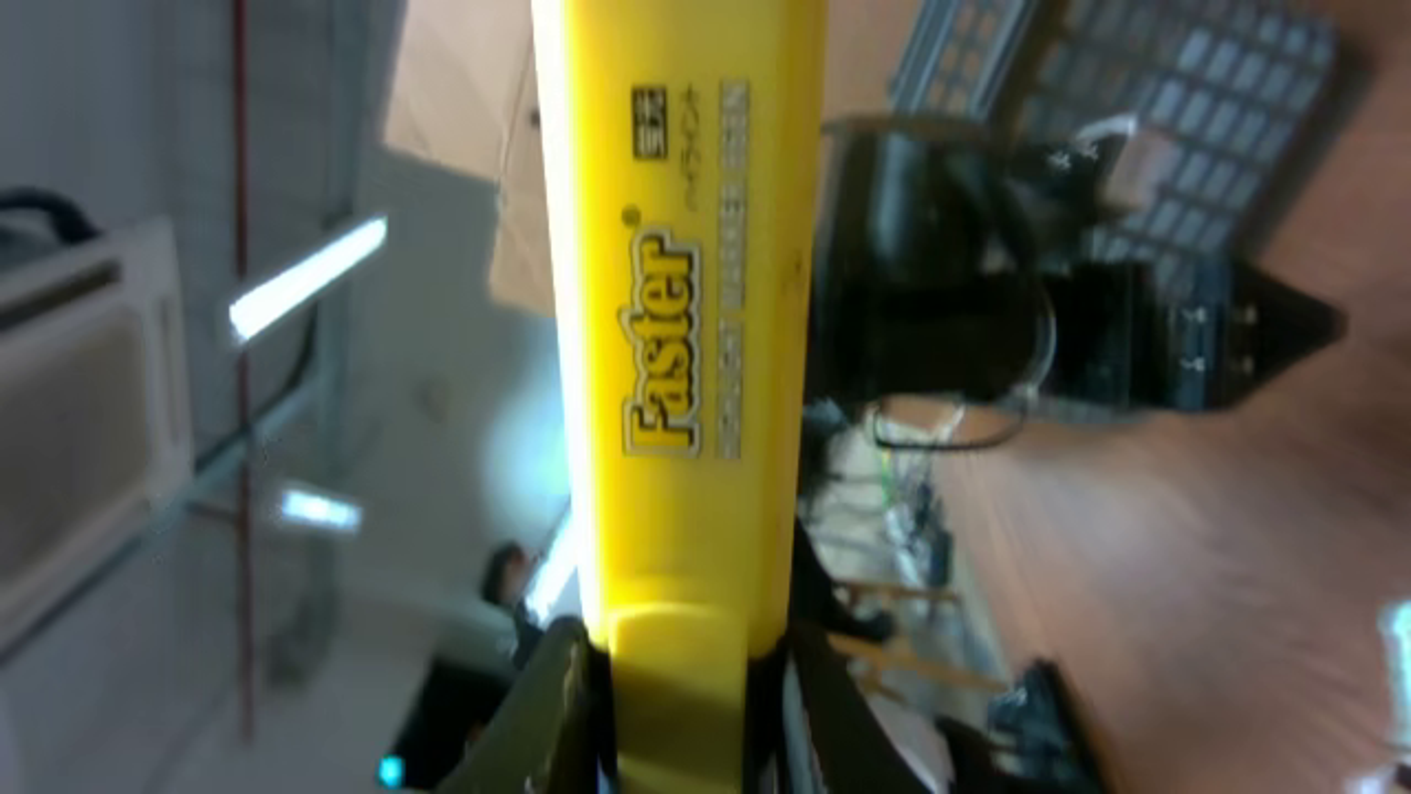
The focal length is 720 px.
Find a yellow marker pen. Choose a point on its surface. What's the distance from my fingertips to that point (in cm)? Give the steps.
Where the fingertips would meet: pixel (697, 657), depth ~ 9.5 cm
Yellow marker pen: pixel (671, 331), depth ~ 6.9 cm
Forward = object depth - fingertip depth = 6.9 - 9.5 = -2.6 cm
Right of the fingertips ~ -0.2 cm
Down from the fingertips ~ -4.1 cm
Distance = sqrt(forward**2 + right**2 + down**2) = sqrt((-2.6)**2 + (-0.2)**2 + (-4.1)**2) = 4.9 cm
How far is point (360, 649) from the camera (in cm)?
497.8
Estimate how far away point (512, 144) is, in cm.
97.0
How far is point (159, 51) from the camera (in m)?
3.009
